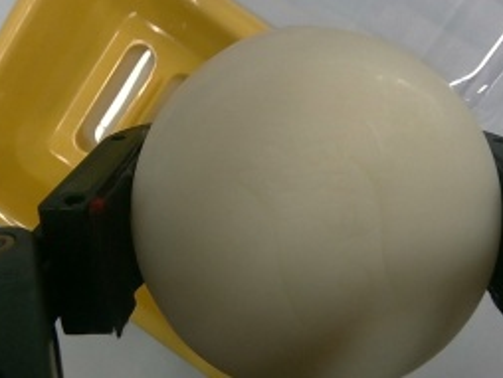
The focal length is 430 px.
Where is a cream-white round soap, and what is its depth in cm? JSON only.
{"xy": [317, 190], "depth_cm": 6.7}
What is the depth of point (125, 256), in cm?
7.8
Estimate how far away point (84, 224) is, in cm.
6.7
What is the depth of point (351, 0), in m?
0.148
